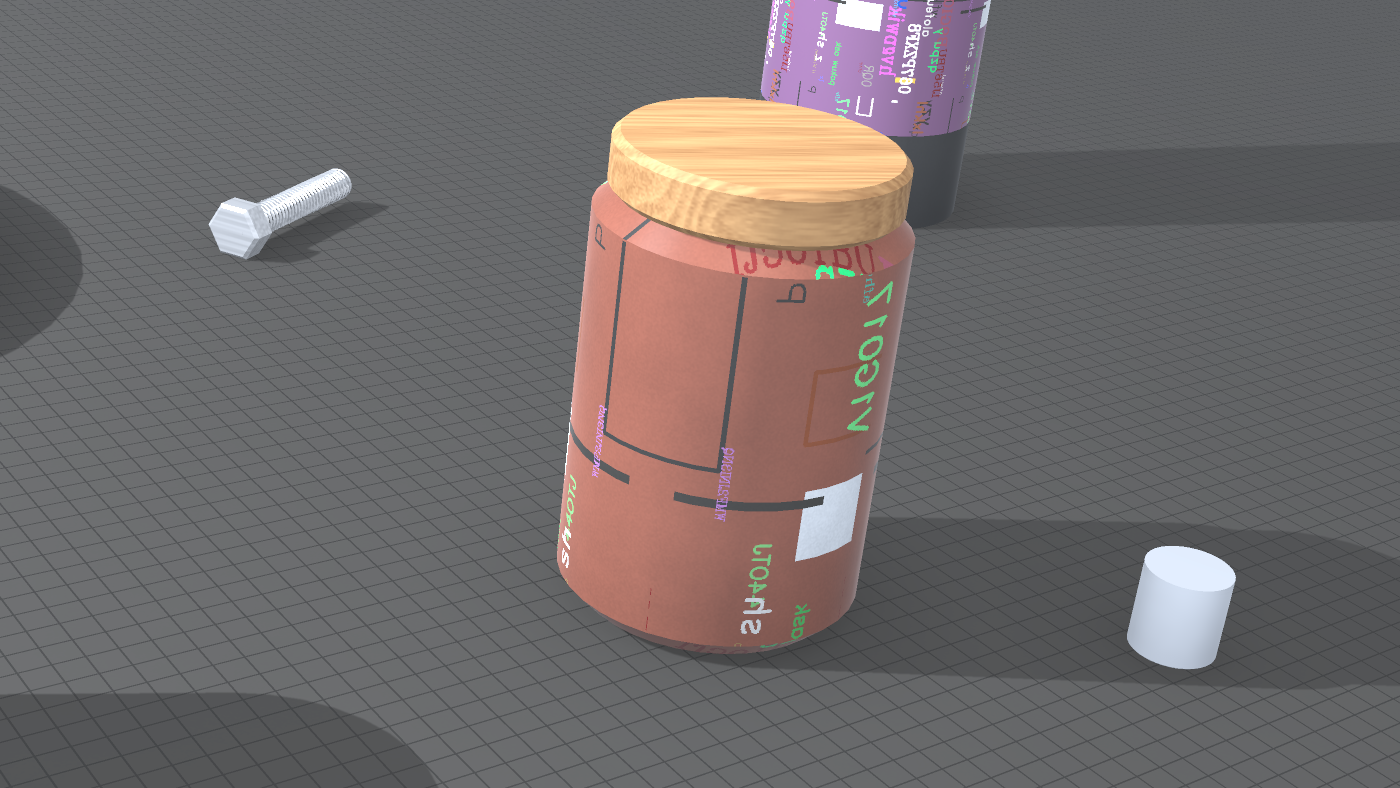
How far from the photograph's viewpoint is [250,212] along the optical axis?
732 millimetres

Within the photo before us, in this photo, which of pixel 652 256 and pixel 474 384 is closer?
pixel 652 256

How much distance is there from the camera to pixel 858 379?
1.667 feet

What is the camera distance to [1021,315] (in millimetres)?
776

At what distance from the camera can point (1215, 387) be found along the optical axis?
73.5 centimetres

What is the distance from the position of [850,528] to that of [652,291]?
0.086m

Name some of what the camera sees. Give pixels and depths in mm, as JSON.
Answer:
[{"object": "bolt", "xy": [259, 220], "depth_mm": 735}]

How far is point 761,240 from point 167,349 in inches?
10.15

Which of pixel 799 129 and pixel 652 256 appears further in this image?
pixel 799 129

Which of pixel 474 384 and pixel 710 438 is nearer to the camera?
pixel 710 438

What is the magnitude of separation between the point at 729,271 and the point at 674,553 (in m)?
0.077

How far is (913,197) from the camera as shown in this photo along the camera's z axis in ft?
2.769

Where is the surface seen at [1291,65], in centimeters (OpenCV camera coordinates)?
(33.7, -18.7, 118.0)

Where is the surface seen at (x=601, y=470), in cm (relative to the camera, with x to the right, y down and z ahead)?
(-2.5, 1.9, 52.2)

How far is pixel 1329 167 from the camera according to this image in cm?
100.2

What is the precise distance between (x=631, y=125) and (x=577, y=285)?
24.3cm

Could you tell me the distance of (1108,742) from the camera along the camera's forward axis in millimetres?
517

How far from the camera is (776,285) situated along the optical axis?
48.5cm
